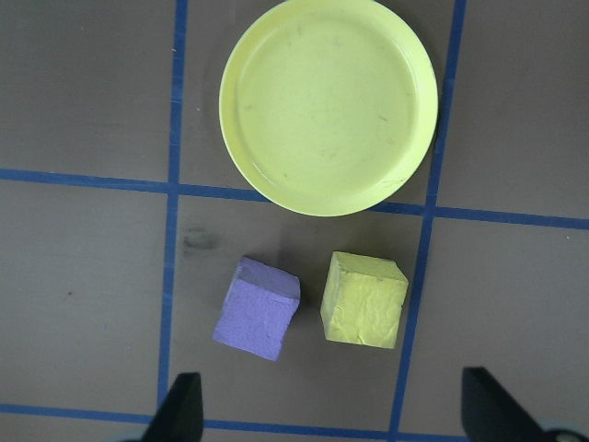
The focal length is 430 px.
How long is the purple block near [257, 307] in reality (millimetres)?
80 mm
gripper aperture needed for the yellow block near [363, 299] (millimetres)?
74 mm
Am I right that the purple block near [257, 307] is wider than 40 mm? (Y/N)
Y
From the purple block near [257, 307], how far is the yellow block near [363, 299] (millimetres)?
88 mm
